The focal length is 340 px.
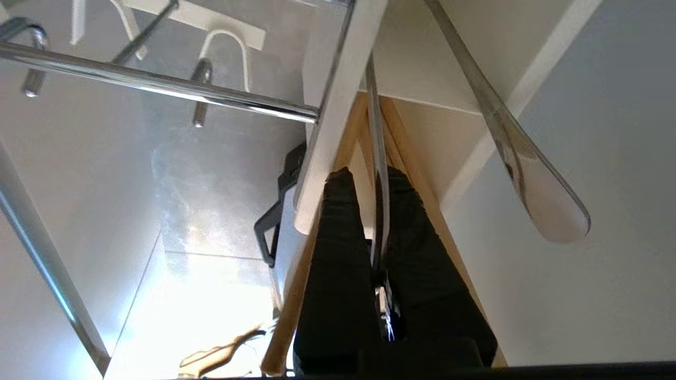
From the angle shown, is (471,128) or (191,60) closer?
(471,128)

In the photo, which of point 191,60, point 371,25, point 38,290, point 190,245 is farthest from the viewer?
point 190,245

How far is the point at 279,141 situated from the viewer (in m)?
0.83

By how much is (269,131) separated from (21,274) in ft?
1.71

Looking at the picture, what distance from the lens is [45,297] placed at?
428 millimetres

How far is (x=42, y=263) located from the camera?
0.41 meters

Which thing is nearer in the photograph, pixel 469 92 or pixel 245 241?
pixel 469 92

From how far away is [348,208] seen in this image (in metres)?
0.11

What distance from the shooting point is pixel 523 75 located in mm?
134

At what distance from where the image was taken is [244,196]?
3.136ft

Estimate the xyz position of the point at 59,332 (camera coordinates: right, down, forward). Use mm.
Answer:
(-381, 191, 474)

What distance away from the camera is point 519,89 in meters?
0.14

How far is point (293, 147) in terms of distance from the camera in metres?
0.84

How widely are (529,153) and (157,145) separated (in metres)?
0.86

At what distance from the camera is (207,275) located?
1.22 metres

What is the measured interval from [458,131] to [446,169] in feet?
0.06

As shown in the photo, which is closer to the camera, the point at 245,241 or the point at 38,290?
the point at 38,290

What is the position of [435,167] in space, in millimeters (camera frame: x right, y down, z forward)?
(52, -14, 179)

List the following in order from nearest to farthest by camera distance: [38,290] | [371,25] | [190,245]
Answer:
1. [371,25]
2. [38,290]
3. [190,245]

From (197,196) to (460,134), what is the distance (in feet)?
2.96

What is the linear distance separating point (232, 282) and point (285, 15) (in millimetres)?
957

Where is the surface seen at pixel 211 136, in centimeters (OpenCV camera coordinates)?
(-29.4, -13.6, 81.0)

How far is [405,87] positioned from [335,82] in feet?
0.10
